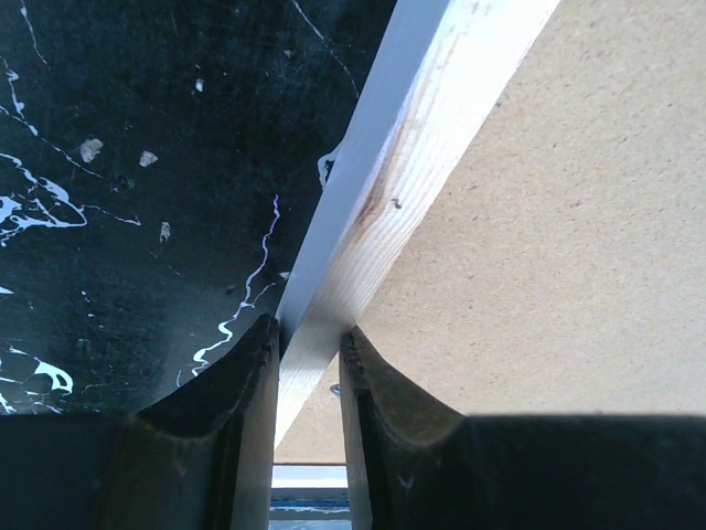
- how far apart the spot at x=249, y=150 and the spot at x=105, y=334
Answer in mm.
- Approx. 94 millimetres
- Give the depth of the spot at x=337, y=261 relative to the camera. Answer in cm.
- Approx. 11 centimetres
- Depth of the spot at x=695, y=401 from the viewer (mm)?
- Approx. 234 millimetres
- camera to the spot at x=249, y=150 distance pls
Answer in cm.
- Approx. 10 centimetres
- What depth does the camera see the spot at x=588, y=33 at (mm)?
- Approx. 83 millimetres
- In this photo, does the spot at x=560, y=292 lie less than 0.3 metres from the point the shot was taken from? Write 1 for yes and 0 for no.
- 1
